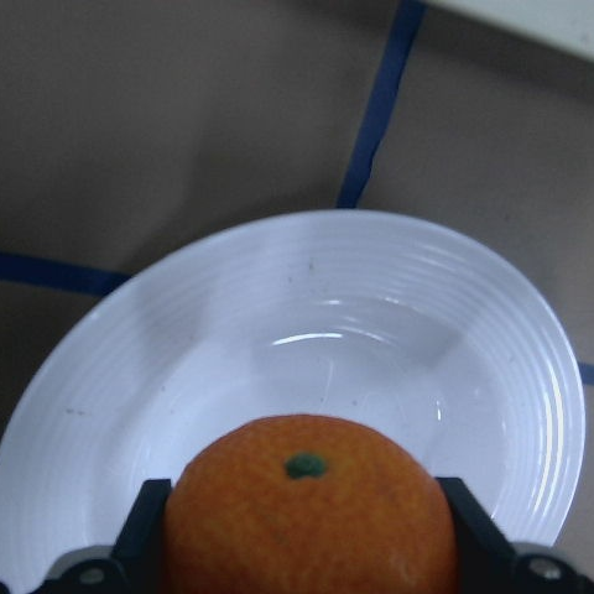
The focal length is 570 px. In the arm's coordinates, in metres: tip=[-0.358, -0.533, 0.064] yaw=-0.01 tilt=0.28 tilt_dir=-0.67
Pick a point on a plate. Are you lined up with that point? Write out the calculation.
Plate: at (383, 321)
Where the gripper would land: (250, 405)
Gap right in the image ≈ 0.046 m
Gap up in the image ≈ 0.034 m
Image right, in the arm's axes = (cos(yaw), sin(yaw)) = (cos(-0.01), sin(-0.01)) = (1.000, -0.010)
Image up, in the arm's axes = (-sin(yaw), cos(yaw)) = (0.010, 1.000)
Move = gap right × image right + gap up × image up = 0.046 × (1.000, -0.010) + 0.034 × (0.010, 1.000) = (0.046, 0.034) m
New position = tip + move = (-0.358, -0.533) + (0.046, 0.034) = (-0.312, -0.499) m
Distance to move = √(0.046² + 0.034²) = 0.057 m
Lined up (within 0.02 m)? 0.057 ≥ 0.02, so no
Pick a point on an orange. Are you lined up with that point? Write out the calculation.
Orange: at (297, 504)
Where the gripper would land: (250, 405)
Gap right in the image ≈ -0.009 m (measured in the arm's xy plane; from this camera angle, the point appears right of the landing spot)
Gap up in the image ≈ 0.024 m (measured in the arm's xy plane; from this camera angle, the point appears below the landing spot)
Image right, in the arm's axes = (cos(yaw), sin(yaw)) = (cos(-0.01), sin(-0.01)) = (1.000, -0.010)
Image up, in the arm's axes = (-sin(yaw), cos(yaw)) = (0.010, 1.000)
Move = gap right × image right + gap up × image up = -0.009 × (1.000, -0.010) + 0.024 × (0.010, 1.000) = (-0.009, 0.024) m
New position = tip + move = (-0.358, -0.533) + (-0.009, 0.024) = (-0.367, -0.509) m
Distance to move = √((-0.009)² + 0.024²) = 0.026 m
Lined up (within 0.02 m)? 0.026 ≥ 0.02, so no
